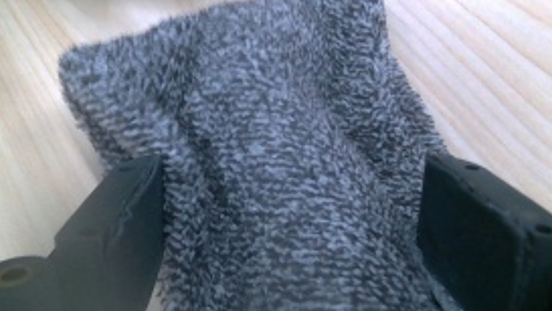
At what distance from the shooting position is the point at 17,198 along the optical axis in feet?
0.438

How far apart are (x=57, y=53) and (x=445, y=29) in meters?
0.143

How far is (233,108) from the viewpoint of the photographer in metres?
0.093

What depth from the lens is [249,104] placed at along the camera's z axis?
0.307 feet

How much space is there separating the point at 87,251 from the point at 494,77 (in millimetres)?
144

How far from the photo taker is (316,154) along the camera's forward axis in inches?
3.49

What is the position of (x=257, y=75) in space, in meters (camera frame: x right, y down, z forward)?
(-0.004, -0.018, 0.097)

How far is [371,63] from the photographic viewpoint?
11.4 centimetres

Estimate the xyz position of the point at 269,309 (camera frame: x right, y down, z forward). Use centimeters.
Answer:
(-0.1, 2.6, 7.4)

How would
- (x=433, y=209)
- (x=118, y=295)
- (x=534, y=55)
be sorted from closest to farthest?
(x=118, y=295)
(x=433, y=209)
(x=534, y=55)

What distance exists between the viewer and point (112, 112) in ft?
0.305

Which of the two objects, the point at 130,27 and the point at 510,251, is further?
the point at 130,27

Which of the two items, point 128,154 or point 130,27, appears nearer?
point 128,154

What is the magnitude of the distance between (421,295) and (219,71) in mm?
61

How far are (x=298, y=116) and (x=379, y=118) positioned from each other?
23 millimetres

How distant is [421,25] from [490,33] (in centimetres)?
2.5

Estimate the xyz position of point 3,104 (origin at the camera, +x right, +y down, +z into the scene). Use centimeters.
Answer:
(-9.5, -1.8, 14.8)

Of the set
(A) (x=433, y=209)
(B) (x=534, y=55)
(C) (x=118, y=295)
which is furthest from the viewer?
(B) (x=534, y=55)

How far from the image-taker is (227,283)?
8.1 centimetres

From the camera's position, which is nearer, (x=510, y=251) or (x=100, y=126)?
(x=510, y=251)

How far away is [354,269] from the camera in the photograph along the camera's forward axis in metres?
0.076

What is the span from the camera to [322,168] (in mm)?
87
